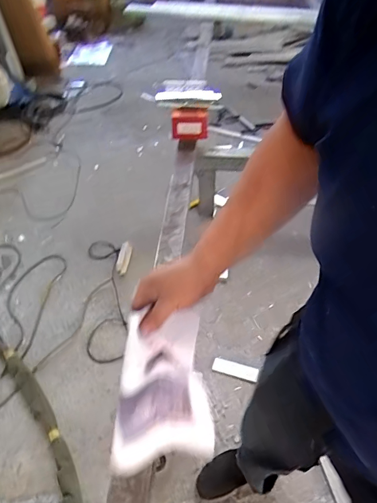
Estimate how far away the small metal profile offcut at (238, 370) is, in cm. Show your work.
Edges: (212, 363), (257, 377)
Actual span ~ 16.8 cm
Span in the image = sqrt((257 - 212)**2 + (377 - 363)**2) = 47 px
Focal length ~ 400 px
Distance from the camera = focal length * actual span / span in the image = 400 * 16.8 / 47 = 143.0 cm
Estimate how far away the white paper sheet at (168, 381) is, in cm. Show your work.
Edges: (146, 307), (149, 465)
Actual span ~ 22.4 cm
Span in the image = sqrt((149 - 146)**2 + (465 - 307)**2) = 158 px
Distance from the camera = focal length * actual span / span in the image = 400 * 22.4 / 158 = 56.7 cm
